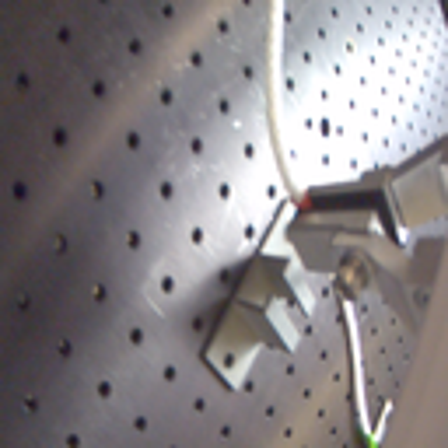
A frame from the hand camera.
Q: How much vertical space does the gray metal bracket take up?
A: 2.9 centimeters
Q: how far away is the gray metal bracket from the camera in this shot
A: 19.1 centimeters
